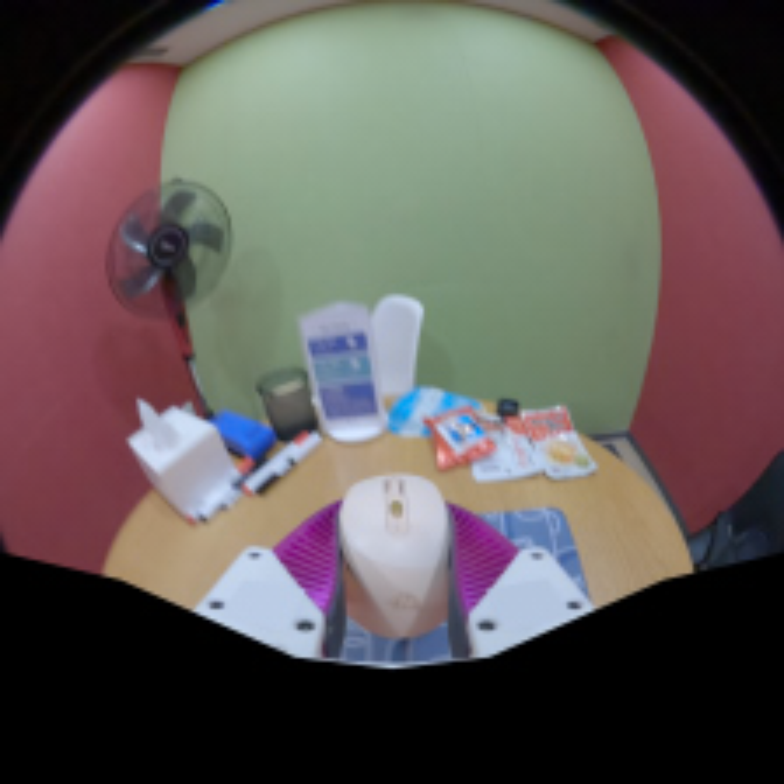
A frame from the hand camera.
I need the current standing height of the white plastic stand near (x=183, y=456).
I'd say 5 inches.
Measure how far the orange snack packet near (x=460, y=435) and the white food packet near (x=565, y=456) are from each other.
Close to 6 inches.
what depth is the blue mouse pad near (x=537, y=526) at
The camera is 12 inches from the blue mouse pad near (x=537, y=526).
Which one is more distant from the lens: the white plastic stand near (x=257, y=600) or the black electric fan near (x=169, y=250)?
I think the black electric fan.
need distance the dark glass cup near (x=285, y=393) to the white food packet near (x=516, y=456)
Estimated: 14 inches.
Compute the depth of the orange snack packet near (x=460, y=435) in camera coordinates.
Depth: 17 inches.
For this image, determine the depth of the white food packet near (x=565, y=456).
Estimated at 15 inches.
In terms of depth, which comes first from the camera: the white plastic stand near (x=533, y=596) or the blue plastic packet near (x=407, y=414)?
The white plastic stand is closer.
